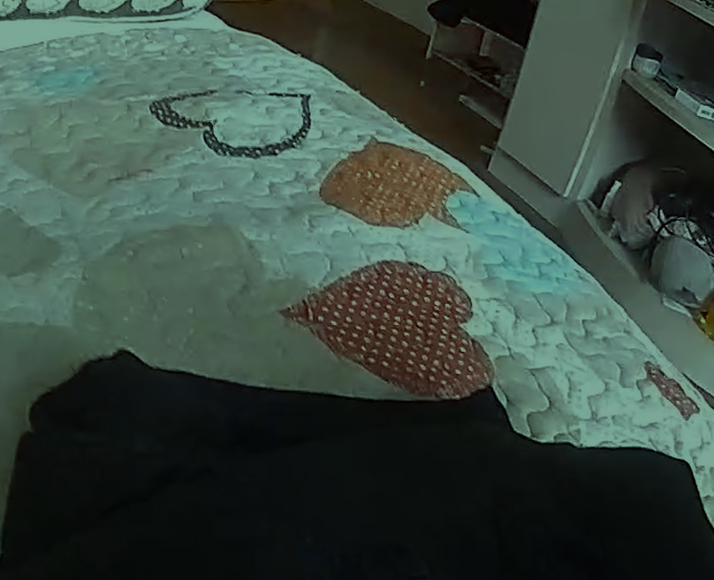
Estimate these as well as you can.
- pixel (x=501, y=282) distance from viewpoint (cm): 36.9
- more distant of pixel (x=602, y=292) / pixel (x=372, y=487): pixel (x=602, y=292)
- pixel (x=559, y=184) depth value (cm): 167.1
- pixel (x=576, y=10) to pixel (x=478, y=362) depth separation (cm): 120.7
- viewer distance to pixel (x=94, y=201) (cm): 33.6
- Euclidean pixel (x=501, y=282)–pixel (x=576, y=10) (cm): 141.3
